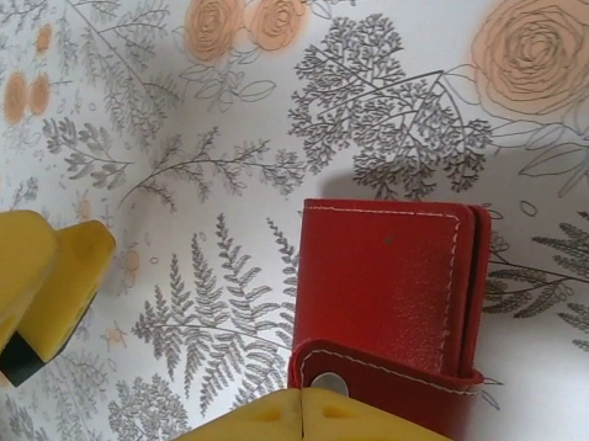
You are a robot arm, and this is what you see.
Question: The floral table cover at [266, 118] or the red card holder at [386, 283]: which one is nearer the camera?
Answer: red card holder

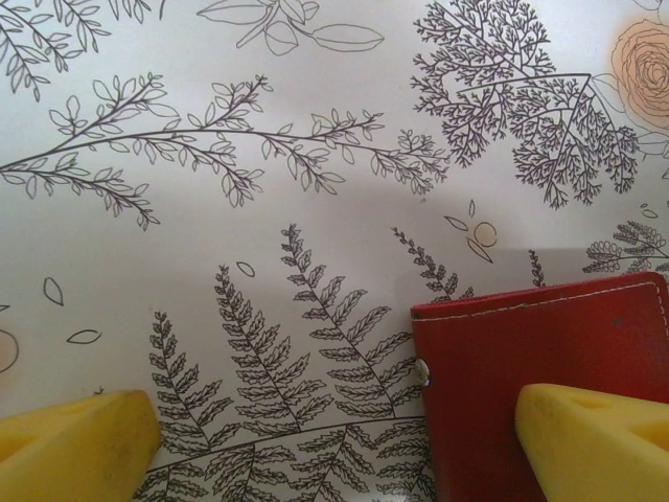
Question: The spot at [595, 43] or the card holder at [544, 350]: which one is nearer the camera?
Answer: card holder at [544, 350]

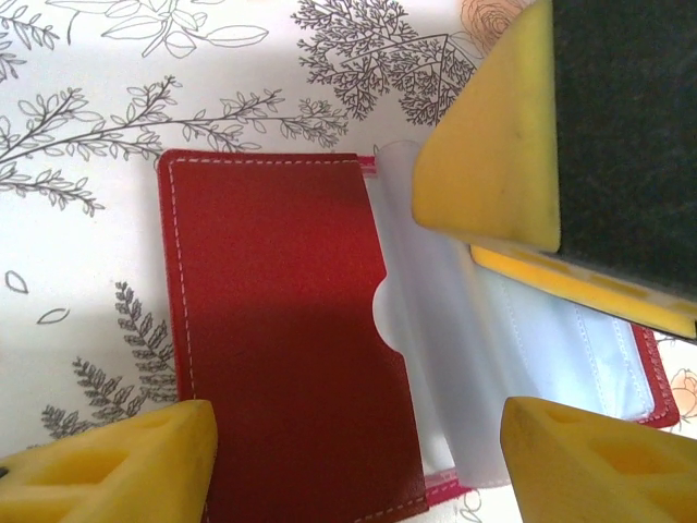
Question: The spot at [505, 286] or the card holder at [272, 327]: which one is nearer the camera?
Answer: card holder at [272, 327]

